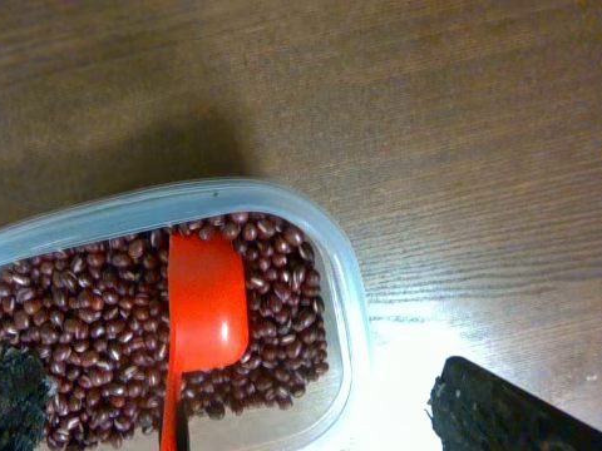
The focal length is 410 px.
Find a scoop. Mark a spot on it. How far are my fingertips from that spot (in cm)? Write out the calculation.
Where the fingertips would meet: at (245, 373), depth: about 9.5 cm
Scoop: at (208, 330), depth: about 14.8 cm
Forward = object depth - fingertip depth = 14.8 - 9.5 = 5.3 cm
Right of the fingertips: about -1.3 cm
Down from the fingertips: about 0.4 cm
Distance = sqrt(forward^2 + right^2 + down^2) = sqrt(5.3^2 + (-1.3)^2 + 0.4^2) = 5.5 cm
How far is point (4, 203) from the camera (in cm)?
20.4
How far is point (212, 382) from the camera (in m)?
0.178
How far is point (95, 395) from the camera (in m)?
0.172
